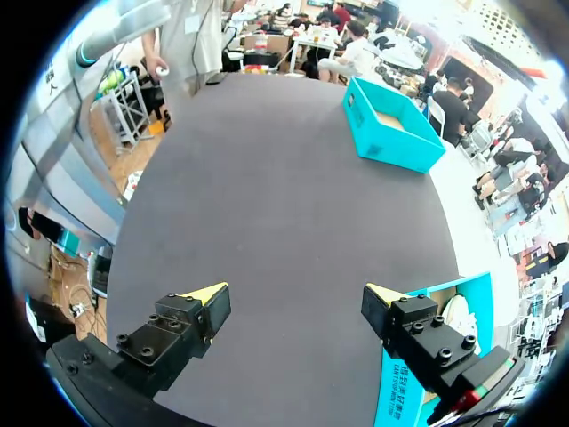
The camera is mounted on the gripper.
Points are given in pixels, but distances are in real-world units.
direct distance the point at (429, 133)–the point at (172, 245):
872mm
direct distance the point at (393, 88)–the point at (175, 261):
4938mm
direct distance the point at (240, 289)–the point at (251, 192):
216mm
